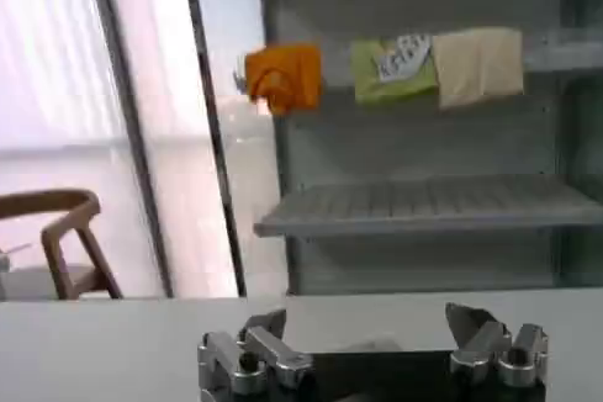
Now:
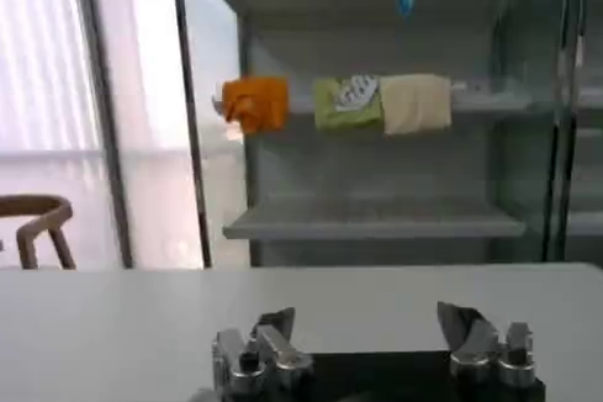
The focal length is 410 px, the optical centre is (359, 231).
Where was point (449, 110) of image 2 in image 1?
[521, 71]
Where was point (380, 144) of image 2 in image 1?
[432, 118]
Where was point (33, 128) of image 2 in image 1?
[55, 118]
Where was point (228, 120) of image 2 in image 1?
[253, 99]
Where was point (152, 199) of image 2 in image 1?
[180, 188]
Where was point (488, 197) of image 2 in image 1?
[562, 176]
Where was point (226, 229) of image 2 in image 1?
[257, 227]
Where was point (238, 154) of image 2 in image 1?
[267, 139]
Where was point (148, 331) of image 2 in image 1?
out of view
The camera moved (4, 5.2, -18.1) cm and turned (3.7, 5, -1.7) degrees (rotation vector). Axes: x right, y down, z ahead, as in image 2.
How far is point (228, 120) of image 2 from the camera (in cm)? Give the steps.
In image 1: (253, 99)
Lens distortion: small
Without the rotation = (253, 99) rotated by (-3.7, -5, 1.7) degrees = (220, 121)
Shift in x = 220 − 228 = -8 px, too small to triangulate
Depth by eye ≈ 115.5 cm
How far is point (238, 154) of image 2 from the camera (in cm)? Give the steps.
In image 1: (267, 139)
Lens distortion: small
Without the rotation = (267, 139) rotated by (-3.7, -5, 1.7) degrees = (232, 161)
Shift in y = 161 − 154 = 7 px, too small to triangulate
Depth by eye ≈ 143.7 cm
